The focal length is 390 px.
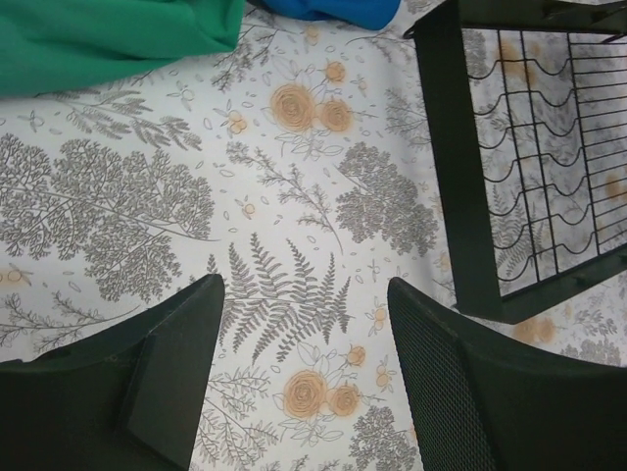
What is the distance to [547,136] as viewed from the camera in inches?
18.27

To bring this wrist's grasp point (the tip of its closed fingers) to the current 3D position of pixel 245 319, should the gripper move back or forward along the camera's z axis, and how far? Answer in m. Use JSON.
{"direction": "forward", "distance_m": 0.148}

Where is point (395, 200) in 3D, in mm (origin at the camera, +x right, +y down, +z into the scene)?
(85, -36, 364)

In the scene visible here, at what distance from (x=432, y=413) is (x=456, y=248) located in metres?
0.28

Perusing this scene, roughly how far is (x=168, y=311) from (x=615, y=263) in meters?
0.52

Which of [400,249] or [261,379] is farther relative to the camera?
[400,249]

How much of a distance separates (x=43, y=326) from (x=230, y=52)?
0.763ft

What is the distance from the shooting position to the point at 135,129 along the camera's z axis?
10.41 inches

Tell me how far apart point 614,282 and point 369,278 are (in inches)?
16.63

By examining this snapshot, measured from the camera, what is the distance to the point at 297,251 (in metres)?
0.32

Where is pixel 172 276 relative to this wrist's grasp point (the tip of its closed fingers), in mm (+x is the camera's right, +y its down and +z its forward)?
(-94, 8, 125)

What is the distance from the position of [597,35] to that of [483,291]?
437 mm

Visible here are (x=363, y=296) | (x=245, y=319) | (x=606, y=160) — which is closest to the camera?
(x=245, y=319)

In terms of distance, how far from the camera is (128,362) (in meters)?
0.07

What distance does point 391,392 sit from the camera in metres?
0.36

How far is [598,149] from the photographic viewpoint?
0.52 meters

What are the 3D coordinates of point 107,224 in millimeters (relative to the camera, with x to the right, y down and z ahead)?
(-133, -10, 256)

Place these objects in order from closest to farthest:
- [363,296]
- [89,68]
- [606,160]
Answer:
[89,68]
[363,296]
[606,160]

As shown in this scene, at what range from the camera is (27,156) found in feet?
0.78

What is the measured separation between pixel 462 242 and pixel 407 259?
2.09 inches

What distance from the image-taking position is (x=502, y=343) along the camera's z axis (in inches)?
3.27

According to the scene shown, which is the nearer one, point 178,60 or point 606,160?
point 178,60

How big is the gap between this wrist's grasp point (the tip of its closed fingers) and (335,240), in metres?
0.19

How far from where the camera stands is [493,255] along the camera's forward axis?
0.32 meters

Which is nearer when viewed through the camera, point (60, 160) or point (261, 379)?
point (60, 160)

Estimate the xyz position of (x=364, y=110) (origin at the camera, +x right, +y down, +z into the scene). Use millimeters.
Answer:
(54, -117, 350)

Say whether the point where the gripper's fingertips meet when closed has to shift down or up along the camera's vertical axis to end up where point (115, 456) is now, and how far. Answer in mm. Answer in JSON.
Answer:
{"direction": "down", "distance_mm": 24}
